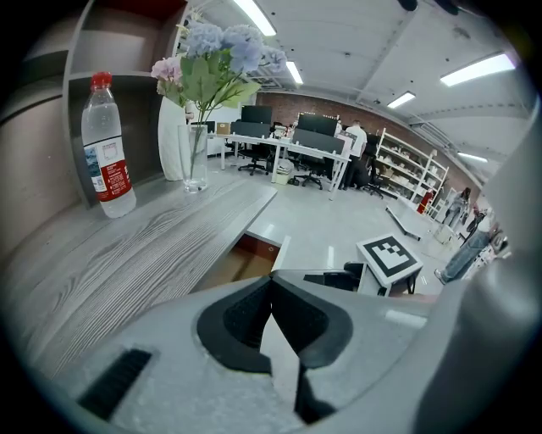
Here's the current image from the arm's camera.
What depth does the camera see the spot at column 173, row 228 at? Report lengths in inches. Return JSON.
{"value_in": 6.0}
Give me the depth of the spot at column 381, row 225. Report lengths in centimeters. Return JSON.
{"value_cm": 178.6}
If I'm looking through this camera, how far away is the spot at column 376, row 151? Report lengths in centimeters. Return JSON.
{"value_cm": 304.0}
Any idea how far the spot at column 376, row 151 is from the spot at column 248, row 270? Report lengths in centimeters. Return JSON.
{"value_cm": 474.0}
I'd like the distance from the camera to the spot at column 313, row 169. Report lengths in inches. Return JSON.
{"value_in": 95.3}
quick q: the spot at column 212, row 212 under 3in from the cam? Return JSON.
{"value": false}
